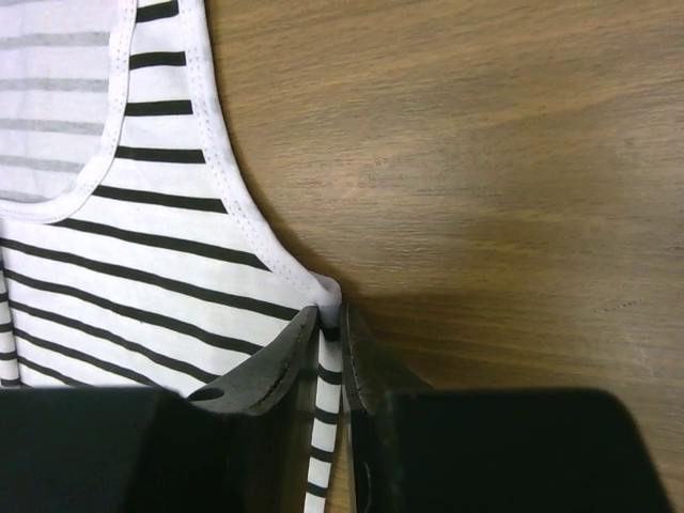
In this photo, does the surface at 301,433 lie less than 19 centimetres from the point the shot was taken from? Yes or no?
yes
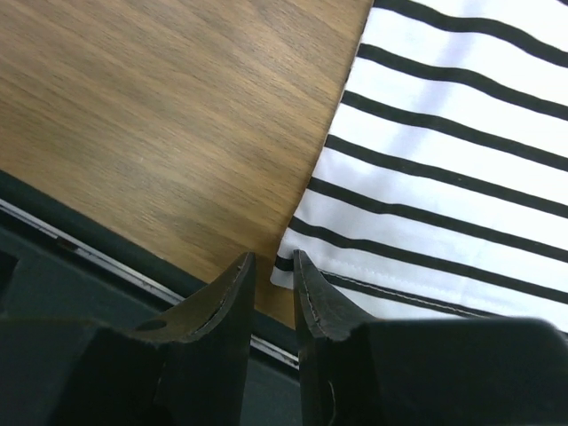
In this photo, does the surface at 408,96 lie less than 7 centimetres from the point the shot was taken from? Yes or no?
no
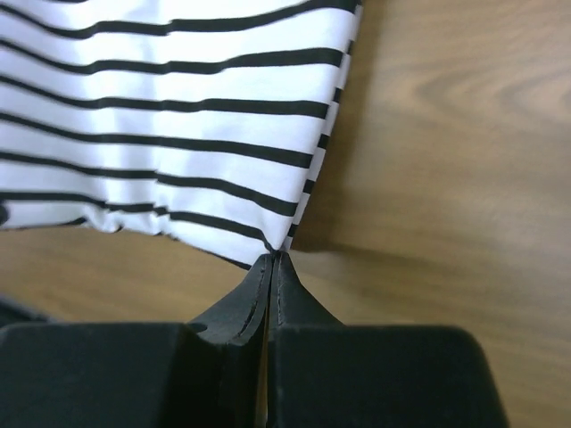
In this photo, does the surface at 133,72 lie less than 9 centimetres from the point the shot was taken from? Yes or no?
no
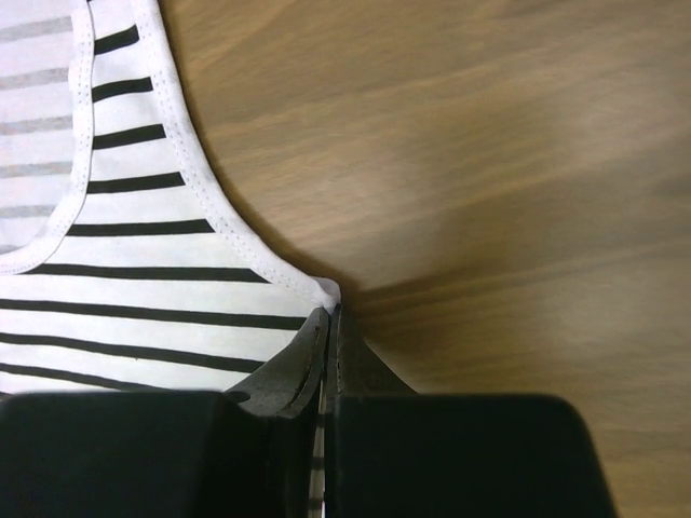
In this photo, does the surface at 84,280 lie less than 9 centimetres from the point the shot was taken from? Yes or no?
no
